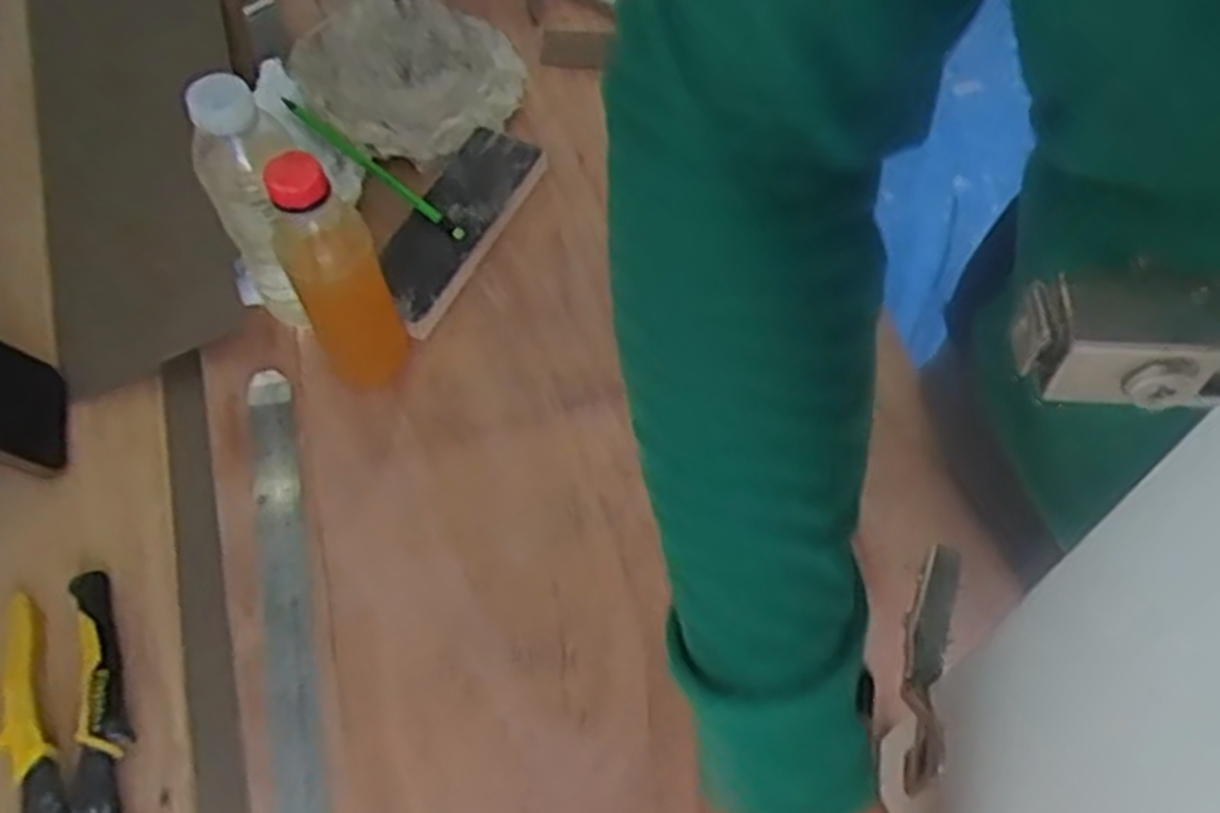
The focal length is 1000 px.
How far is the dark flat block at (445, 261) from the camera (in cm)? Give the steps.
Endpoints: (538, 146), (408, 333)
Real span ≈ 16.5 cm
Span in the image = √((538 − 408)² + (333 − 146)²) = 228 px
Distance = focal length × real span ÷ span in the image = 1000 × 16.5 ÷ 228 = 72.4 cm
